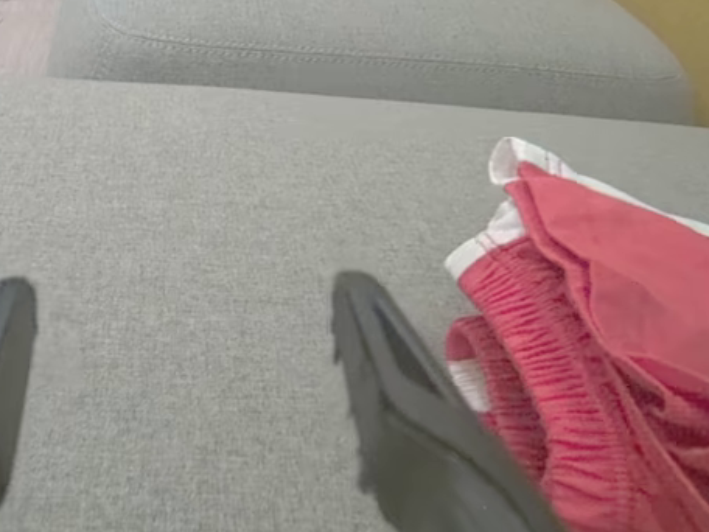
Prompt: Can you tell me whether the spot at pixel (678, 371) or the spot at pixel (55, 332) is closer to the camera? Use a full sentence.
Response: Of the spot at pixel (678, 371) and the spot at pixel (55, 332), the shallower in depth is the spot at pixel (678, 371).

Prompt: Please tell me the depth of the spot at pixel (625, 223) as seen from the camera. Use a full sentence.
Response: Judging by eye, the spot at pixel (625, 223) is 10.0 inches from the camera.

Prompt: Who's closer to the camera, the spot at pixel (664, 14) or the spot at pixel (428, 315)? Use a full sentence.
Response: Of the two, the spot at pixel (664, 14) and the spot at pixel (428, 315), the one nearest the camera is the spot at pixel (428, 315).

Prompt: am i right that the spot at pixel (112, 333) is further from camera than the spot at pixel (627, 164)
Response: nope

Prompt: How far is the spot at pixel (55, 332) from the spot at pixel (678, 371)? Use a full sentence.
Response: The distance of the spot at pixel (55, 332) from the spot at pixel (678, 371) is about 7.1 inches.

Prompt: Find the real distance, not the image one, between the spot at pixel (625, 223) and the spot at pixel (112, 333). Use a full sentence.
Response: In the real scene, the spot at pixel (625, 223) and the spot at pixel (112, 333) are separated by 6.6 inches, point to point.

